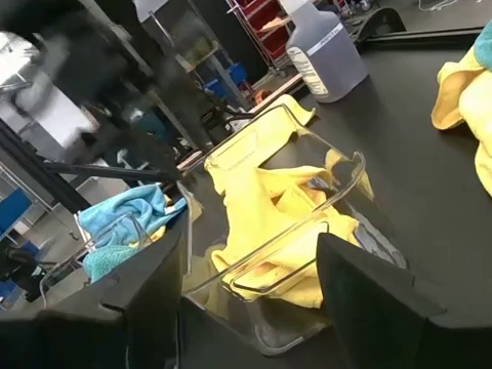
Gripper pointing at the yellow towel at pixel [282, 206] with under 5 centimetres of offset from its axis?
[A] Yes
[B] No
Answer:
[B]
Tool tip moves 40 centimetres along its heading. Still short of the yellow towel at pixel [282, 206] afterwards?
[A] No
[B] Yes
Answer:
[A]
